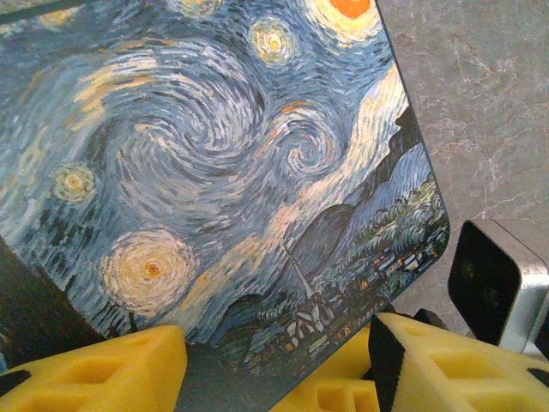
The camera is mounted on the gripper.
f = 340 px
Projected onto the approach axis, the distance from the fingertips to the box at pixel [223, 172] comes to 2.3 centimeters.
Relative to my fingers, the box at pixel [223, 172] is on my left.
